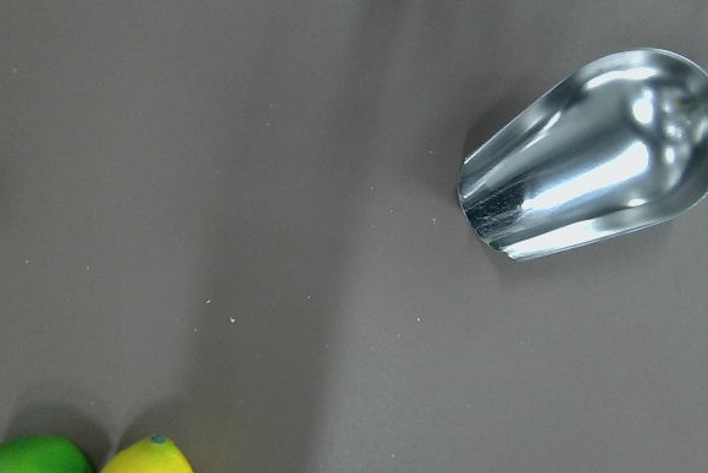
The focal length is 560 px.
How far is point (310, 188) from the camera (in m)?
0.357
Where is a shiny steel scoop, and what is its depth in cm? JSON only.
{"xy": [621, 148], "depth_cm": 32.7}
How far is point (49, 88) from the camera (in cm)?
36.8
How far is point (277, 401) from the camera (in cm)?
35.9
